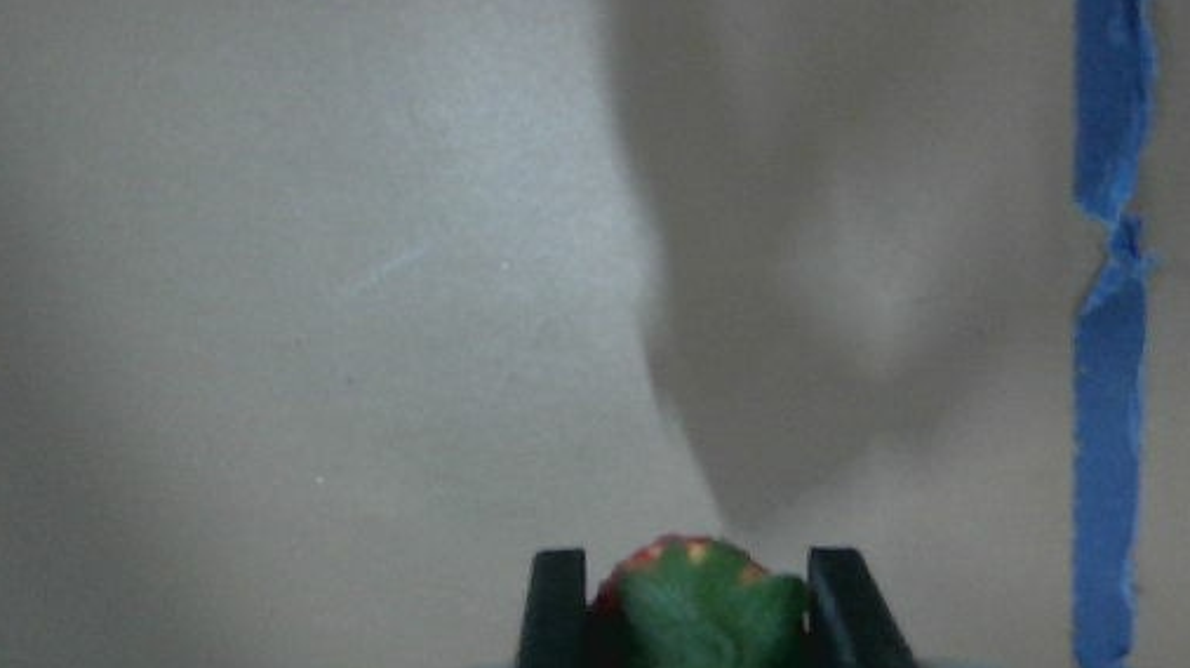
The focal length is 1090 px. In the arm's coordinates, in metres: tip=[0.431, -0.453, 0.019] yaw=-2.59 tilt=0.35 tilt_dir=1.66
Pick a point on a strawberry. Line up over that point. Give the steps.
Strawberry: at (697, 631)
Spot straight below the gripper: (712, 511)
Gap right in the image ≈ 0.002 m
Gap up in the image ≈ 0.016 m (as if seen from straight overhead; perspective puts the point's pixel below the landing spot)
Image right, in the arm's axes = (cos(yaw), sin(yaw)) = (cos(-2.59), sin(-2.59)) = (-0.852, -0.524)
Image up, in the arm's axes = (-sin(yaw), cos(yaw)) = (0.524, -0.852)
Move = gap right × image right + gap up × image up = 0.002 × (-0.852, -0.524) + 0.016 × (0.524, -0.852) = (0.007, -0.015) m
Target = tip + move = (0.431, -0.453) + (0.007, -0.015) = (0.438, -0.468) m
Distance to move = √(0.007² + (-0.015)²) = 0.017 m
Lined up before moving (within 0.02 m)? 0.017 < 0.02, so yes
